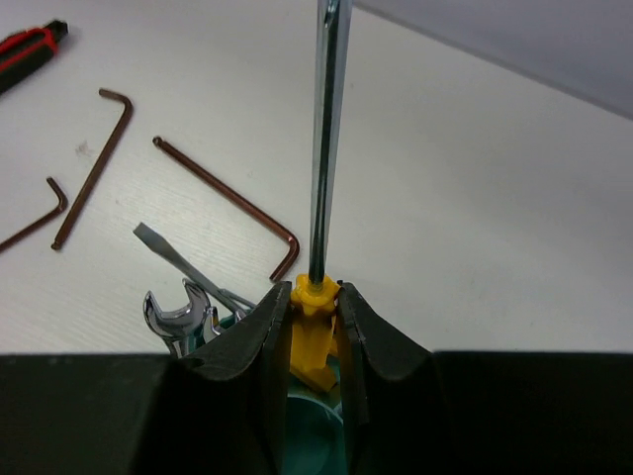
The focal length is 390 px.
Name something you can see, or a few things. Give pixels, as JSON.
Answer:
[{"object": "flat-blade screwdriver", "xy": [173, 252]}]

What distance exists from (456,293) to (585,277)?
114mm

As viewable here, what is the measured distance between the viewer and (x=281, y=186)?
327 mm

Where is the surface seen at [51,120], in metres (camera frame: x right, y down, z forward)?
(-0.224, -0.099, 0.331)

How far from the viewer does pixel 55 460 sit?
0.093 feet

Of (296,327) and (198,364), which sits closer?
(198,364)

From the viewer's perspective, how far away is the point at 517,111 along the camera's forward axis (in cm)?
37.0

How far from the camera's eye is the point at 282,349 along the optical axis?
0.09m

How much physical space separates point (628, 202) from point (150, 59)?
0.46 m

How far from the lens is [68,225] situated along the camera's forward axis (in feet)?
0.99

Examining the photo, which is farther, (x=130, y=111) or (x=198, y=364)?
(x=130, y=111)

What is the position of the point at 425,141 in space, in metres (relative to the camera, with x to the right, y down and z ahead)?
(0.102, -0.086, 0.352)

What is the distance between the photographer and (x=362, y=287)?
12.05 inches

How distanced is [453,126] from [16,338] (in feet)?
1.29

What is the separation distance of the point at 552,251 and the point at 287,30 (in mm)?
318

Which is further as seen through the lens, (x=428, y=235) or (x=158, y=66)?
(x=158, y=66)

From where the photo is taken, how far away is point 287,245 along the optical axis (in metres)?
0.31

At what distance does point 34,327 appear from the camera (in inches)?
10.97
